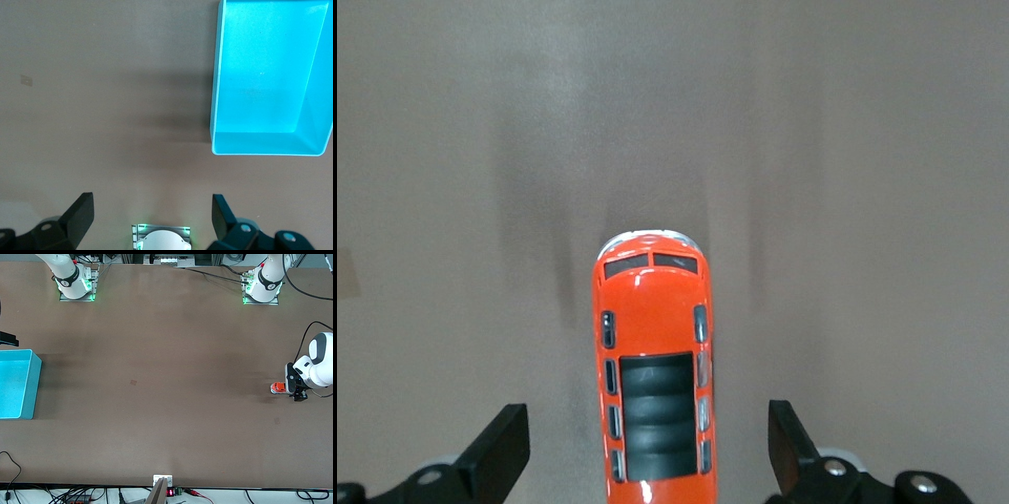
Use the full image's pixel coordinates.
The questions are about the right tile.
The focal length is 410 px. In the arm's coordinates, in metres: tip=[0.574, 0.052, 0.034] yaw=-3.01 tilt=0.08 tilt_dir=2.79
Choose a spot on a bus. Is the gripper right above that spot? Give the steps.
Bus: at (652, 366)
Spot straight below the gripper: (650, 410)
Error right in the picture: about 0.001 m
Error up in the picture: about 0.024 m
Picture right, in the arm's axes = (cos(yaw), sin(yaw)) = (cos(-3.01), sin(-3.01)) = (-0.991, -0.131)
Picture up, in the arm's axes = (-sin(yaw), cos(yaw)) = (0.131, -0.991)
Move = error right * picture right + error up * picture up = 0.001 * (-0.991, -0.131) + 0.024 * (0.131, -0.991) = (0.002, -0.024) m
New position = tip + move = (0.574, 0.052) + (0.002, -0.024) = (0.576, 0.028) m
Length of the move = sqrt(0.002^2 + (-0.024)^2) = 0.024 m
Lined up (within 0.02 m)? 0.024 >= 0.02, so no
